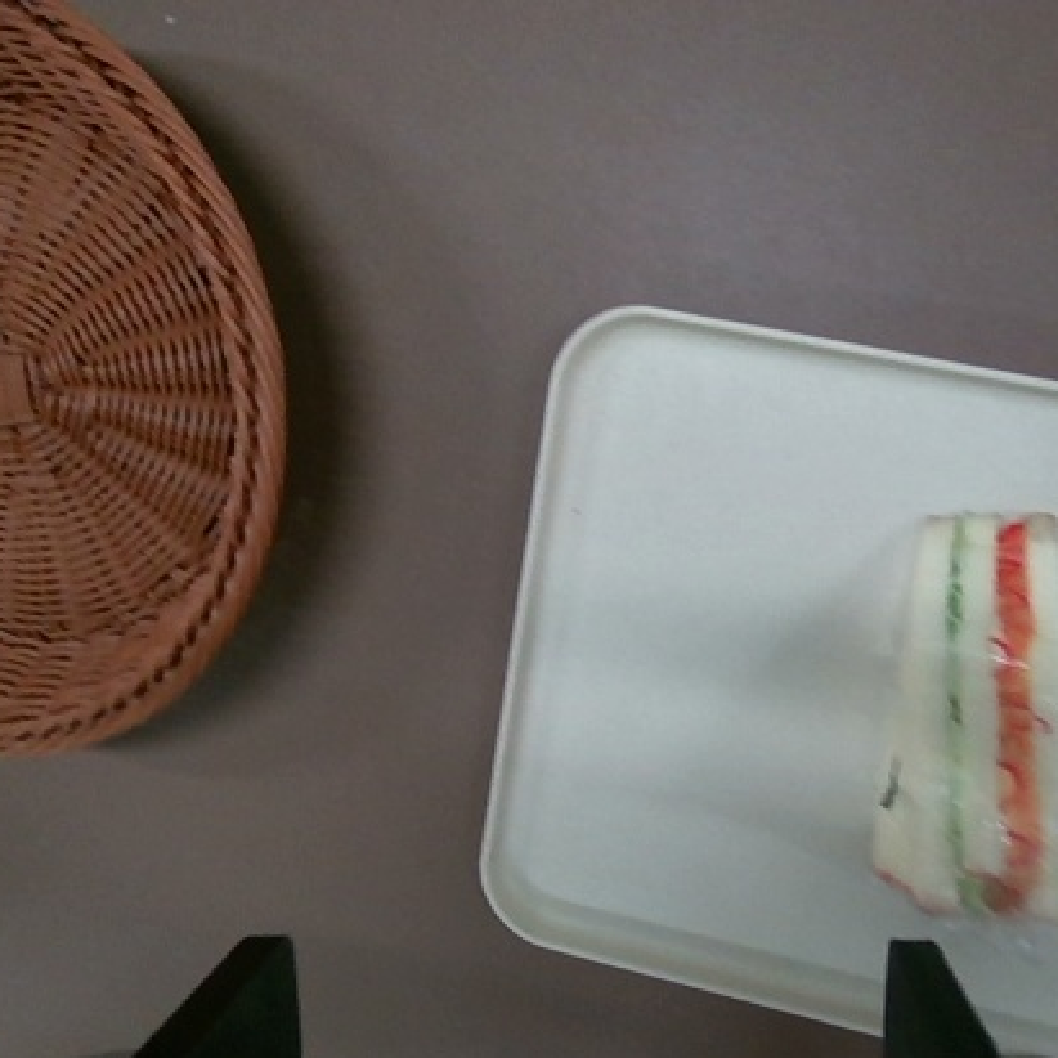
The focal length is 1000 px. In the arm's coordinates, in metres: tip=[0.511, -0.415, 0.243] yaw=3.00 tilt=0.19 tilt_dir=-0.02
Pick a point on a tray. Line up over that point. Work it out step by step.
Tray: at (693, 670)
Spot straight below the gripper: (750, 651)
Gap right in the image: about -0.023 m
Gap up in the image: about -0.009 m
Image right, in the arm's axes = (cos(yaw), sin(yaw)) = (cos(3.00), sin(3.00)) = (-0.990, 0.141)
Image up, in the arm's axes = (-sin(yaw), cos(yaw)) = (-0.141, -0.990)
Move = gap right * image right + gap up * image up = -0.023 * (-0.990, 0.141) + (-0.009) * (-0.141, -0.990) = (0.024, 0.006) m
Goal = tip + move = (0.511, -0.415) + (0.024, 0.006) = (0.535, -0.409) m
Length of the move = sqrt(0.024^2 + 0.006^2) = 0.025 m
Lined up before the move (within 0.02 m)? 0.025 >= 0.02, so no
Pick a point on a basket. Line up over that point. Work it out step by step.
Basket: at (27, 387)
Spot straight below the gripper: (750, 651)
Gap right in the image: about -0.300 m
Gap up in the image: about 0.107 m
Image right, in the arm's axes = (cos(yaw), sin(yaw)) = (cos(3.00), sin(3.00)) = (-0.990, 0.141)
Image up, in the arm's axes = (-sin(yaw), cos(yaw)) = (-0.141, -0.990)
Move = gap right * image right + gap up * image up = -0.300 * (-0.990, 0.141) + 0.107 * (-0.141, -0.990) = (0.282, -0.148) m
Goal = tip + move = (0.511, -0.415) + (0.282, -0.148) = (0.793, -0.563) m
Length of the move = sqrt(0.282^2 + (-0.148)^2) = 0.318 m
Lined up before the move (within 0.02 m)? 0.318 >= 0.02, so no
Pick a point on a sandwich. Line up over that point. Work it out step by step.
Sandwich: at (984, 722)
Spot straight below the gripper: (750, 651)
Gap right in the image: about 0.085 m
Gap up in the image: about -0.014 m
Image right, in the arm's axes = (cos(yaw), sin(yaw)) = (cos(3.00), sin(3.00)) = (-0.990, 0.141)
Image up, in the arm's axes = (-sin(yaw), cos(yaw)) = (-0.141, -0.990)
Move = gap right * image right + gap up * image up = 0.085 * (-0.990, 0.141) + (-0.014) * (-0.141, -0.990) = (-0.082, 0.026) m
Goal = tip + move = (0.511, -0.415) + (-0.082, 0.026) = (0.429, -0.389) m
Length of the move = sqrt((-0.082)^2 + 0.026^2) = 0.086 m
Lined up before the move (within 0.02 m)? 0.086 >= 0.02, so no
